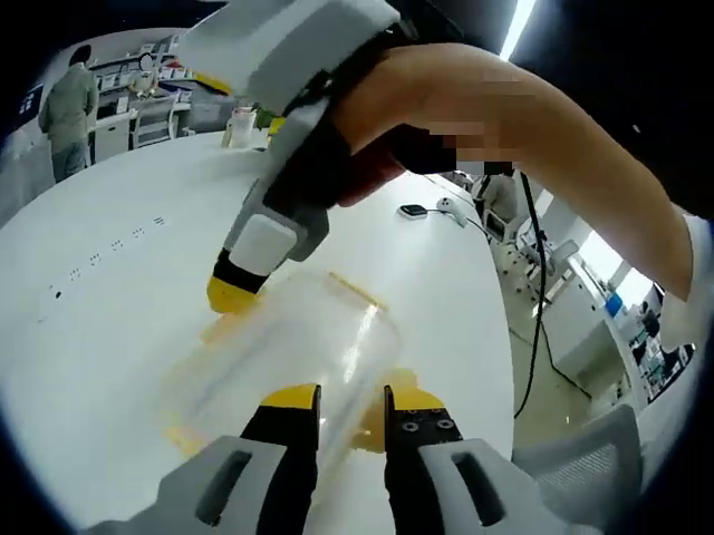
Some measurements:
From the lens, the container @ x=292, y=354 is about 216 mm away.
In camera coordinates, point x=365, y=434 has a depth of 177 mm.
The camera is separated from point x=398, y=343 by 270 mm.
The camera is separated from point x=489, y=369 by 281 mm.
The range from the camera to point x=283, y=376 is 196 mm.
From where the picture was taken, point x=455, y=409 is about 219 mm away.
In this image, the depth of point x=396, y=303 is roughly 322 mm.
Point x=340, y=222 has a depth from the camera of 443 mm.
